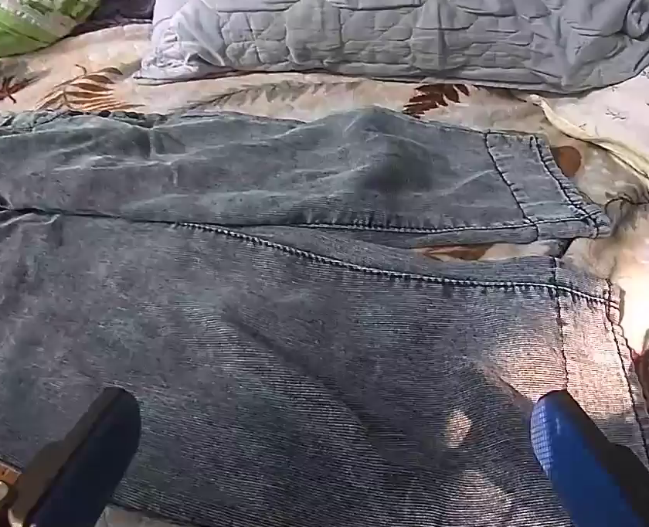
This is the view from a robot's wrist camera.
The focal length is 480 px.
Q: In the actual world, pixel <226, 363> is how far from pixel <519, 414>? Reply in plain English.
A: I get 15.4 cm.
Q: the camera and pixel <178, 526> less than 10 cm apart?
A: No
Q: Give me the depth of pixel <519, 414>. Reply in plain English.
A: Looks like 22.0 cm.
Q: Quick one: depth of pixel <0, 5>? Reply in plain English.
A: Close to 47.3 cm.
